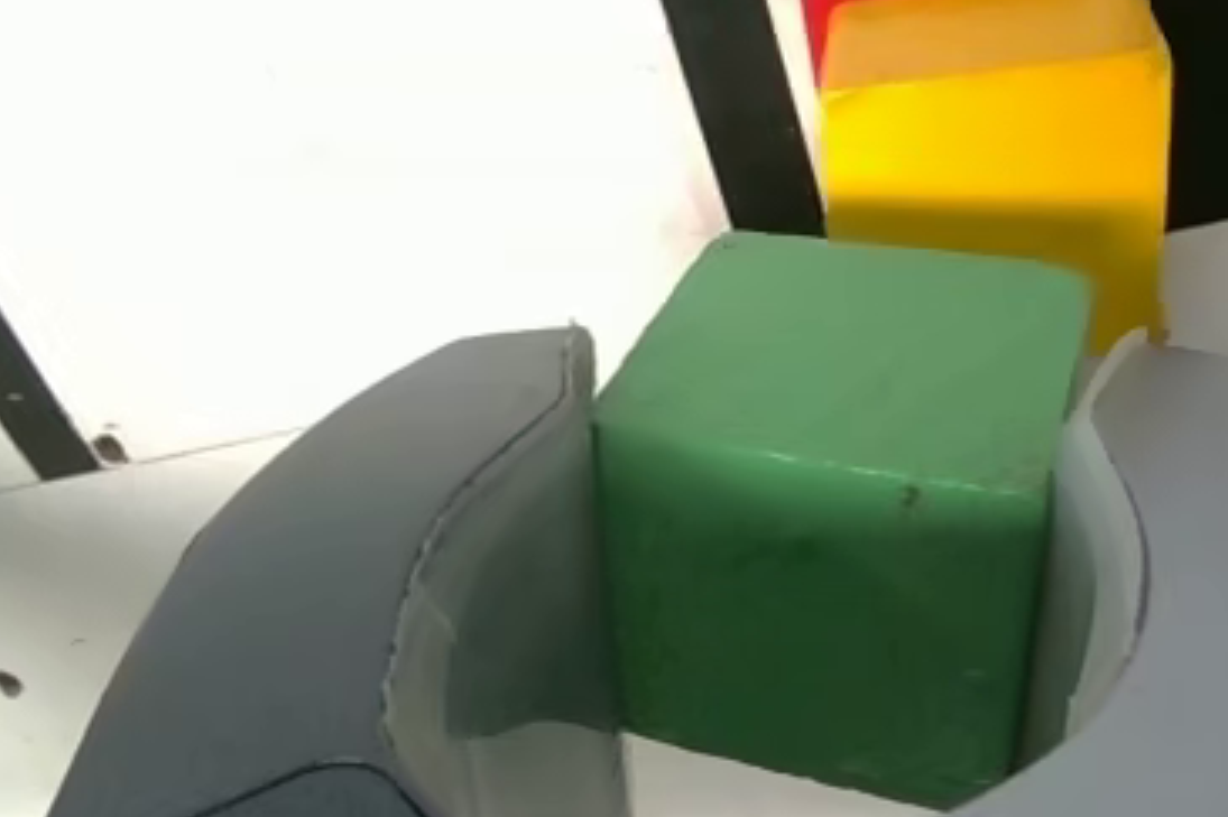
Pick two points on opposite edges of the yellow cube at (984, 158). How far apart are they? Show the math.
Actual size ≈ 4.0 cm
Opposite edges: (822, 158), (1165, 158)
Apparent size = 1165 - 822 = 343 px
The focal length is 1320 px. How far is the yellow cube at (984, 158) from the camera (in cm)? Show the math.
Depth = focal length · actual size / apparent size = 1320 · 4.0 / 343 = 15.4 cm
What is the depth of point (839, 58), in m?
0.171
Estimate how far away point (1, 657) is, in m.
0.374
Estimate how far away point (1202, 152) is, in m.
0.230
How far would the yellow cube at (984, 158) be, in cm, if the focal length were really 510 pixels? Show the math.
Depth = focal length · actual size / apparent size = 510 · 4.0 / 343 = 5.9 cm
